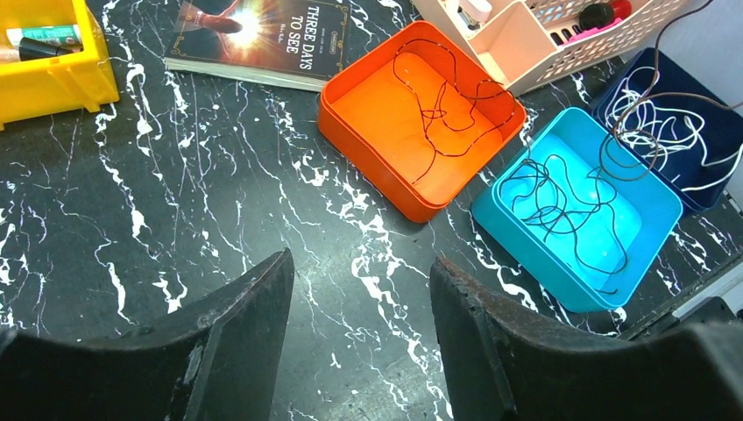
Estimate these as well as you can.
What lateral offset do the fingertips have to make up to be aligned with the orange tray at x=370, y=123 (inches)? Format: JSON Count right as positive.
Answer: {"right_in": 0.4}
